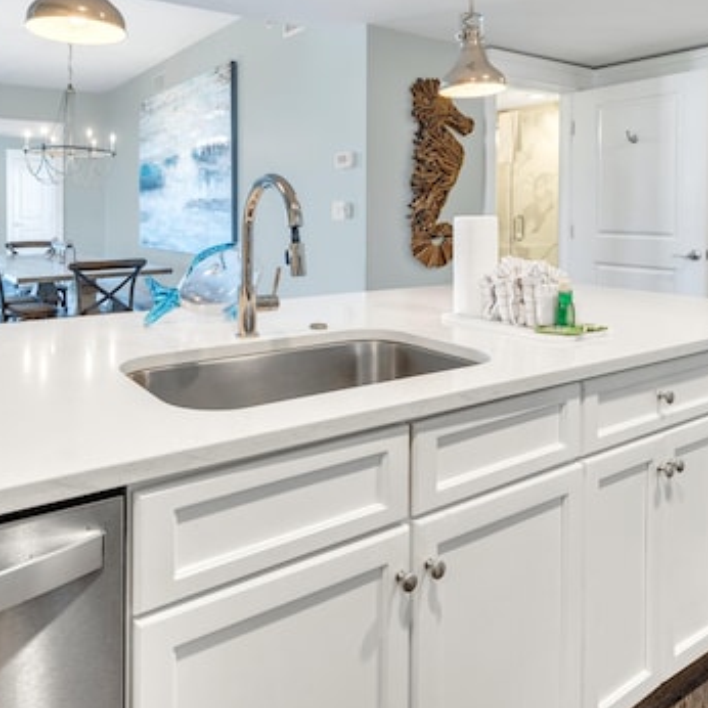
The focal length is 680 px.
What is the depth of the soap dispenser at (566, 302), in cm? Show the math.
Opposite edges: (565, 282), (565, 327)
Actual size: about 10.4 cm
Size in the image = 327 - 282 = 45 px
Distance = focal length * actual size / size in the image = 680 * 10.4 / 45 = 157.2 cm
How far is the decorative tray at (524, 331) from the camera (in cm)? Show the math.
Opposite edges: (441, 322), (605, 335)
Actual size: about 37.4 cm
Size in the image = sqrt((605 - 441)^2 + (335 - 322)^2) = 165 px
Distance = focal length * actual size / size in the image = 680 * 37.4 / 165 = 154.1 cm
